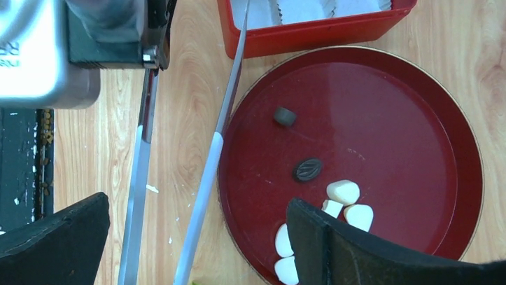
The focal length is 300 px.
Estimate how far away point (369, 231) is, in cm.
35.4
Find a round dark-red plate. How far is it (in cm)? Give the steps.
Pixel: (398, 119)
Edges: (220, 200), (471, 131)
Size in pixels = sqrt((471 - 220)^2 + (200 - 131)^2) = 260 px
Physical size ≈ 29.8 cm
Depth = focal length * physical size / size in pixels = 300 * 29.8 / 260 = 34.4 cm
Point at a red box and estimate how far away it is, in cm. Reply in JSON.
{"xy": [321, 33], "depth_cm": 32.9}
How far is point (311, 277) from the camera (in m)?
0.112
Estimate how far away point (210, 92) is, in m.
0.365
